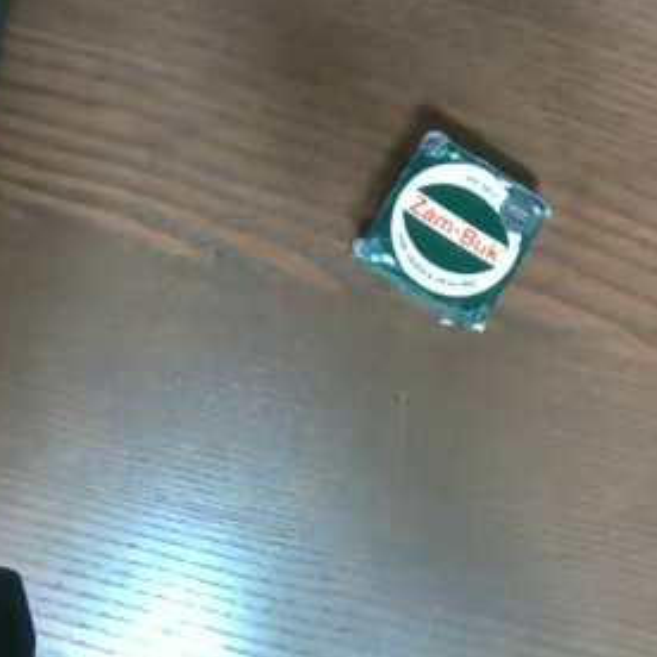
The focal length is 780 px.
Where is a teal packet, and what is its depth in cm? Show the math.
Pixel: (446, 243)
Edge pixels: (411, 295), (495, 170)
Size in the image = √((495 − 411)² + (295 − 170)²) = 151 px
True size ≈ 6.3 cm
Distance = focal length × true size ÷ size in the image = 780 × 6.3 ÷ 151 = 32.5 cm
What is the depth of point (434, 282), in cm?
32.4
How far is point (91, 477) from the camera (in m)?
0.328
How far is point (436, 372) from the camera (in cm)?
34.8
